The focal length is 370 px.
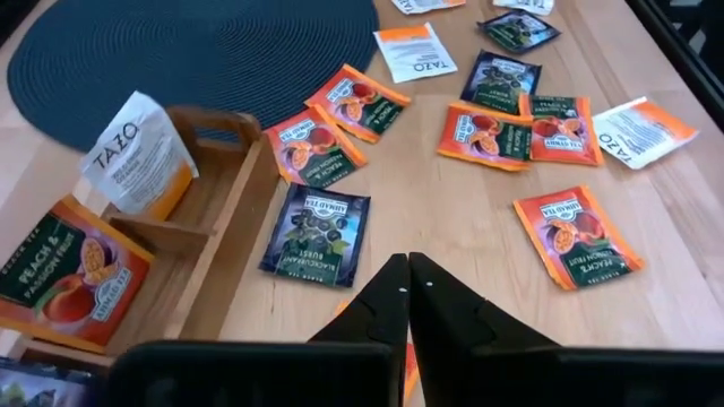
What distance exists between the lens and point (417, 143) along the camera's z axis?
1.047ft

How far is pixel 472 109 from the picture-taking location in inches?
13.32

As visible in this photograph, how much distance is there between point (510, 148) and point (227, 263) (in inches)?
9.50

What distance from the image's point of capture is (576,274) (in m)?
0.251

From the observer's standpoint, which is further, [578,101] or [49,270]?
[578,101]

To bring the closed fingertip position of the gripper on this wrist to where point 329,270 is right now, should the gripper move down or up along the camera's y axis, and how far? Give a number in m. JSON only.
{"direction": "down", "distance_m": 0.024}

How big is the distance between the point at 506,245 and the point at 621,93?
0.225 meters

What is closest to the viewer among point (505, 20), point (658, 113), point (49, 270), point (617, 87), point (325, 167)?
point (49, 270)

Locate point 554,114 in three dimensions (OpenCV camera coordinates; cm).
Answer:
(17.4, -8.5, 33.4)

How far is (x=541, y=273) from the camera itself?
0.256 m

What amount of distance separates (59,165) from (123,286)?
0.151m

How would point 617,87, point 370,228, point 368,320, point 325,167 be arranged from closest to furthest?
point 368,320 → point 370,228 → point 325,167 → point 617,87

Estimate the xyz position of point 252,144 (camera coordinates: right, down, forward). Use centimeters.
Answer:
(-7.7, -4.3, 25.0)

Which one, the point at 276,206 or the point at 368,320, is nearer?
the point at 368,320

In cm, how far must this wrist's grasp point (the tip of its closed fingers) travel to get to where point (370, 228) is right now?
16.3

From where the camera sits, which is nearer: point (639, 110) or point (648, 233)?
point (648, 233)

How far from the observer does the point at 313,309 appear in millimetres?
239

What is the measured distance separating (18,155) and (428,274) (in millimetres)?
376

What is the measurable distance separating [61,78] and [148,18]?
0.114 metres

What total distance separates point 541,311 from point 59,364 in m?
0.277

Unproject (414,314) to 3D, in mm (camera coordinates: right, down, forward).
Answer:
(11, 25, 84)

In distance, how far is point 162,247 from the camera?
9.61 inches

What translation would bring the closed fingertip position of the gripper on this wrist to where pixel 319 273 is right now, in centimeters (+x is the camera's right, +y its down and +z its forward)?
(-4.1, 2.6, 13.9)

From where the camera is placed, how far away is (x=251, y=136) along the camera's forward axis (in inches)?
9.80

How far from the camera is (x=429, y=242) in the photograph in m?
0.267

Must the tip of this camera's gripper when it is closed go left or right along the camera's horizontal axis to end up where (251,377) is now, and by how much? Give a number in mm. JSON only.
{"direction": "left", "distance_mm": 21}

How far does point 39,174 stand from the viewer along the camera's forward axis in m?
0.292
